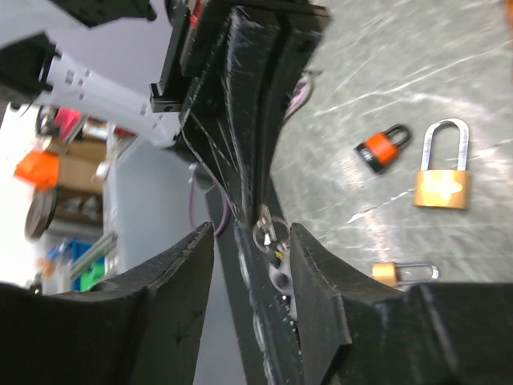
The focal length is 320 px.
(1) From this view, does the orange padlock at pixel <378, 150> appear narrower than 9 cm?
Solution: Yes.
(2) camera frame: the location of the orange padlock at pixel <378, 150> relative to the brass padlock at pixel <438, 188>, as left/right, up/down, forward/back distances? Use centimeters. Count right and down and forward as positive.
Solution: (-5.2, -5.2, +5.5)
